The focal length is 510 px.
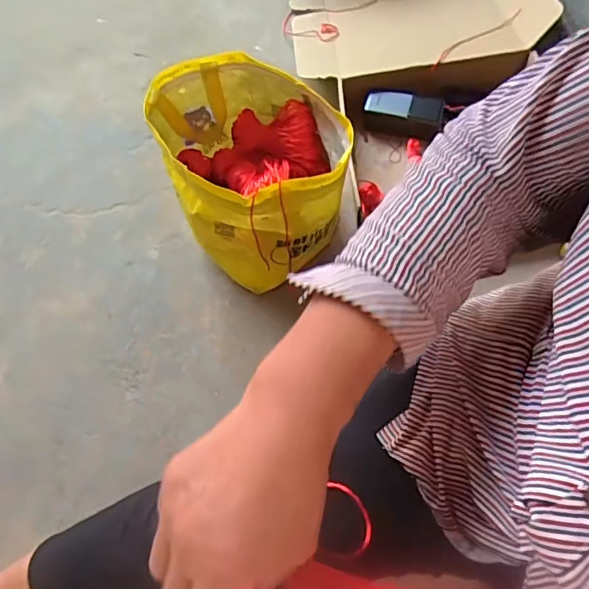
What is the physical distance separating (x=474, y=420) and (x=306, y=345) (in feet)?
0.489

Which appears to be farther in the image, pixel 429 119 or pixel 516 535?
pixel 429 119

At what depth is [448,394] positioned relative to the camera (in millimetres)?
382

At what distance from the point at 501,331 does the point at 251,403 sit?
0.206 meters

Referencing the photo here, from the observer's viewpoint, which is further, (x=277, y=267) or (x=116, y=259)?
(x=116, y=259)

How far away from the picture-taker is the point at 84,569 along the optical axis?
580 millimetres

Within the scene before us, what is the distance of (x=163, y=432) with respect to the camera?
74.8cm

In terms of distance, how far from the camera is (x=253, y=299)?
31.28 inches

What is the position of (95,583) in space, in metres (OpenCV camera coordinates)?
(-0.223, 0.323, 0.579)

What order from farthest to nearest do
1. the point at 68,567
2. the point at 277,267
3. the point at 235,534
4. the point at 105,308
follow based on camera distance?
the point at 105,308 → the point at 277,267 → the point at 68,567 → the point at 235,534

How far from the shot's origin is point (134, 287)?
84.1 cm

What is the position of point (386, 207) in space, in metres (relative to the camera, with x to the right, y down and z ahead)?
(0.058, -0.055, 0.324)

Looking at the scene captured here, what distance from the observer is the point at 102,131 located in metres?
0.965

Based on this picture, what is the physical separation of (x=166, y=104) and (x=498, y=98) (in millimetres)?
479

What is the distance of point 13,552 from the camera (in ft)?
2.262

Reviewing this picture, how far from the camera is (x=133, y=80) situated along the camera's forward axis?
3.245 ft

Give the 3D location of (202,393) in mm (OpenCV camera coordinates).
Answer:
(-135, 145, 755)

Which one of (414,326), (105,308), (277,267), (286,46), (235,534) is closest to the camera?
(235,534)

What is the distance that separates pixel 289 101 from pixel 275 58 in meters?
0.371

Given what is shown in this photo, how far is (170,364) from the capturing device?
0.785 metres

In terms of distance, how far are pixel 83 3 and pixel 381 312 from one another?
1137 mm

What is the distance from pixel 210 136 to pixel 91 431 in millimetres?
480

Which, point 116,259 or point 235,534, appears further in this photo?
point 116,259
